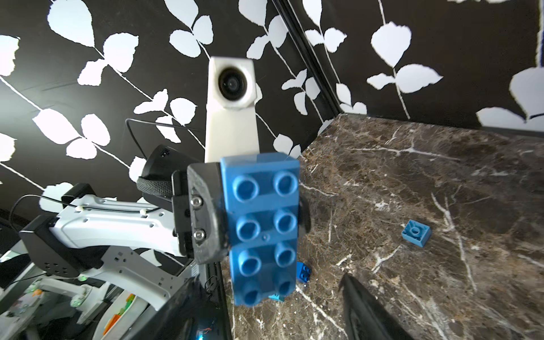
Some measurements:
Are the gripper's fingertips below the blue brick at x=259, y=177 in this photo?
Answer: Yes
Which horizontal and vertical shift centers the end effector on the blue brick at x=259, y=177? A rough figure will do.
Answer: Left by 0.00 m, up by 0.05 m
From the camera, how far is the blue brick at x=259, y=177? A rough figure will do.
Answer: 0.07 m
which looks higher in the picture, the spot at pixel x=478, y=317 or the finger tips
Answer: The finger tips
